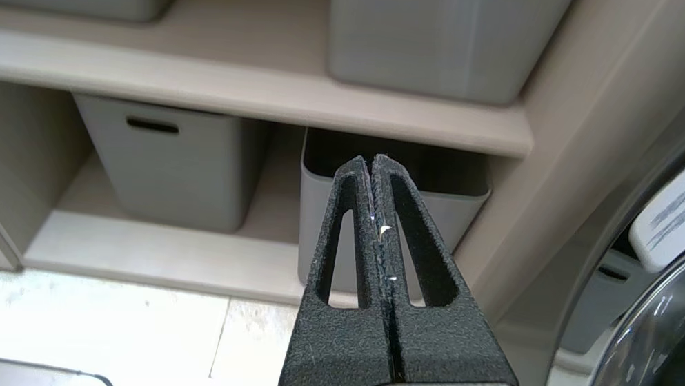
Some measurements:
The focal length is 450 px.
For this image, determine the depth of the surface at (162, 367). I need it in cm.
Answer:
71.9
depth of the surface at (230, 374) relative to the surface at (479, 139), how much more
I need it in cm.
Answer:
22.5
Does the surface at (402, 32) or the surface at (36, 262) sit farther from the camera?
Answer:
surface at (36, 262)
